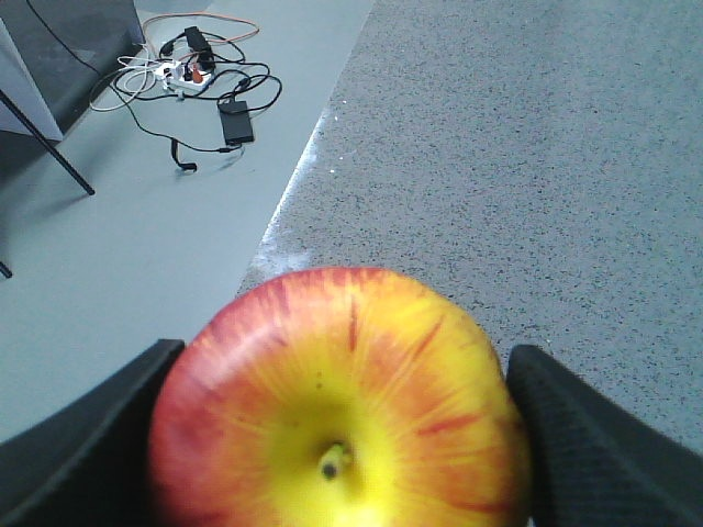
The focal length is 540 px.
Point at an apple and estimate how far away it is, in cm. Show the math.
Pixel: (341, 400)
Edge pixels: (158, 397), (510, 397)
Apparent span = 510 - 158 = 352 px
Physical span: about 6.3 cm
Depth = focal length * physical span / apparent span = 540 * 6.3 / 352 = 9.7 cm
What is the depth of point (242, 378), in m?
0.095
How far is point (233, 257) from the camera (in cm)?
159.2
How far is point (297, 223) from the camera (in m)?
0.528
